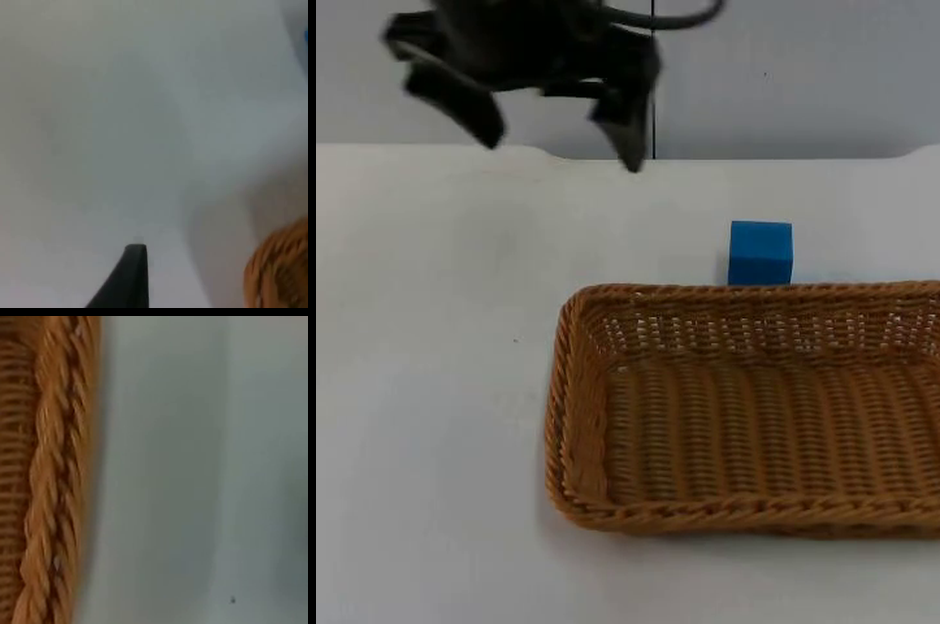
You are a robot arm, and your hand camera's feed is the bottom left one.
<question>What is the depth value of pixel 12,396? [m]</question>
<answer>0.402m</answer>
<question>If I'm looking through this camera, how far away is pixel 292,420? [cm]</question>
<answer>40.2cm</answer>
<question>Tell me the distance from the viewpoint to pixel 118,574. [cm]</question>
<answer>38.6cm</answer>
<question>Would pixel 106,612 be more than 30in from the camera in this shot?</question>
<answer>no</answer>
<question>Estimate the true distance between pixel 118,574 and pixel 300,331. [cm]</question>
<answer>13.6cm</answer>
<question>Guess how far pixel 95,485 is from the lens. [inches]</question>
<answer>15.7in</answer>
